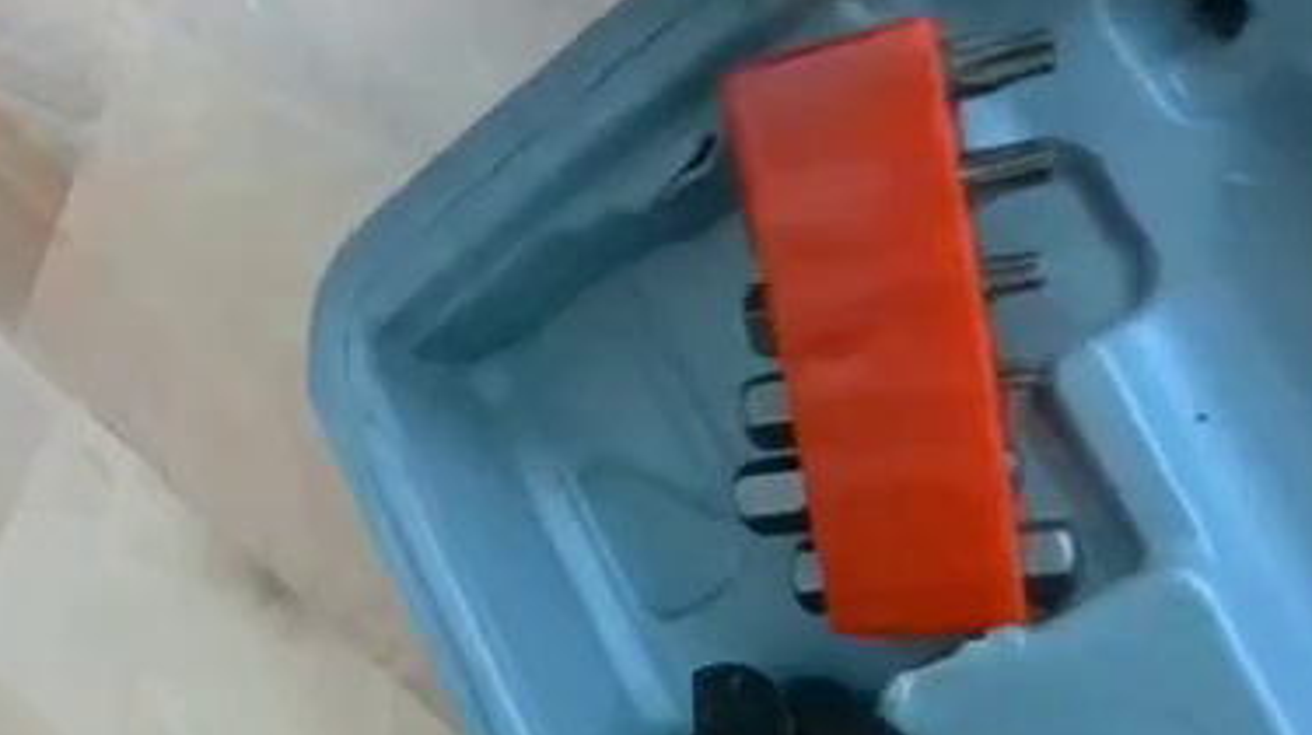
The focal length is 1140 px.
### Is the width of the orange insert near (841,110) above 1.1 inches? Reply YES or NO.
NO

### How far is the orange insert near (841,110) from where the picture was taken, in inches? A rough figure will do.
I'd say 4 inches.

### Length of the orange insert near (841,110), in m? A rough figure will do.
I'd put the orange insert near (841,110) at 0.05 meters.

